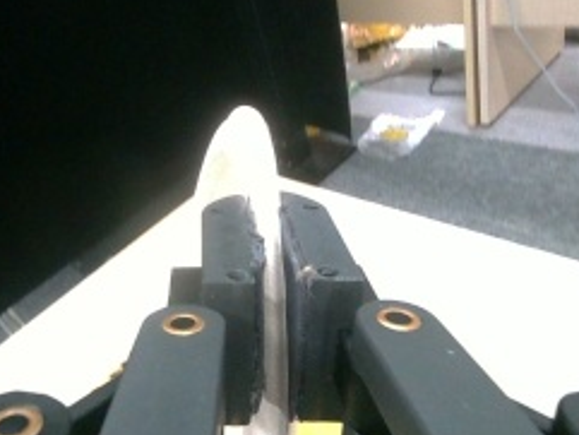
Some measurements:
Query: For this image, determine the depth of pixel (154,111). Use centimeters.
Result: 144.0 cm
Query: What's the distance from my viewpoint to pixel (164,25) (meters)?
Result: 1.344 m
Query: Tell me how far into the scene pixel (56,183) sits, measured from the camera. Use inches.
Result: 51.9 in
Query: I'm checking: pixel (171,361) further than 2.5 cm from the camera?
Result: yes
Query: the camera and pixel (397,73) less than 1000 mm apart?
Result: no
